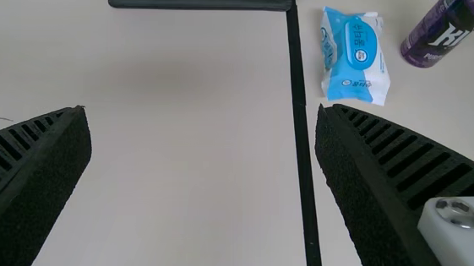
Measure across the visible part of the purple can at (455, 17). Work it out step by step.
Physical size: about 5.5 cm
Edges: (438, 1), (472, 32)
Size in the image = sqrt((472 - 438)^2 + (32 - 1)^2) = 46 px
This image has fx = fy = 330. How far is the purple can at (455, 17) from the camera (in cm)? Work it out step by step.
Distance from the camera = focal length * physical size / size in the image = 330 * 5.5 / 46 = 39.5 cm
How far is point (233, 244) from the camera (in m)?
0.39
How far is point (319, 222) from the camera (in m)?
0.40
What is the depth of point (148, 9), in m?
0.53
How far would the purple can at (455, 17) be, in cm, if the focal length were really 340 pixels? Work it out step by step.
Distance from the camera = focal length * physical size / size in the image = 340 * 5.5 / 46 = 40.7 cm
